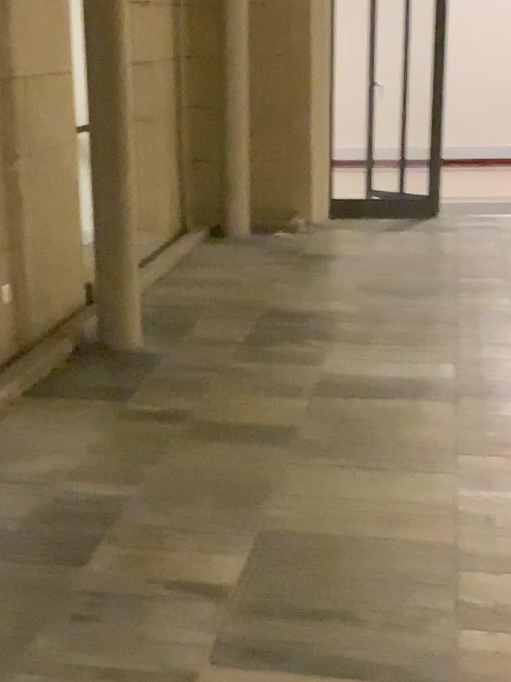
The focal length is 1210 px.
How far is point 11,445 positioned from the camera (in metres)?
4.48

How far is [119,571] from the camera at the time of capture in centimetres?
346

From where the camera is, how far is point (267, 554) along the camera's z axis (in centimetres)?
358

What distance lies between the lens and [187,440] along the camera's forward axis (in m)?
4.54

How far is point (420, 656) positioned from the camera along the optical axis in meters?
3.01

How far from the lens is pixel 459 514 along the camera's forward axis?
3898mm
